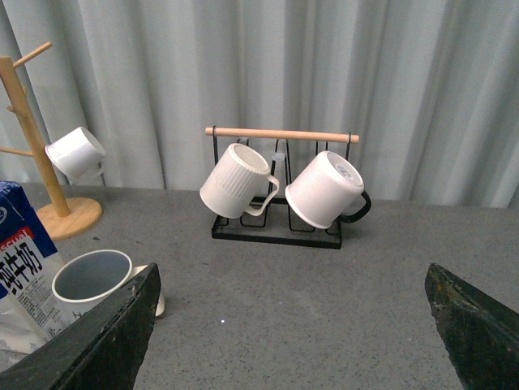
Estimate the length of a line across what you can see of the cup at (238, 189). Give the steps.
True span ≈ 11.4 cm
Edge pixels: (221, 215), (261, 156)
Span in the image = sqrt((261 - 221)^2 + (215 - 156)^2) = 71 px
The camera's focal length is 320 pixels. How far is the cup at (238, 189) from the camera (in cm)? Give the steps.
Distance from the camera = focal length * true span / span in the image = 320 * 11.4 / 71 = 51.4 cm
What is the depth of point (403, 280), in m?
0.480
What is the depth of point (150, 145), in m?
0.671
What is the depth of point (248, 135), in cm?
53.1
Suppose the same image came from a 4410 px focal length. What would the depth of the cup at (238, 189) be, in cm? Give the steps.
Distance from the camera = focal length * true span / span in the image = 4410 * 11.4 / 71 = 708.1 cm
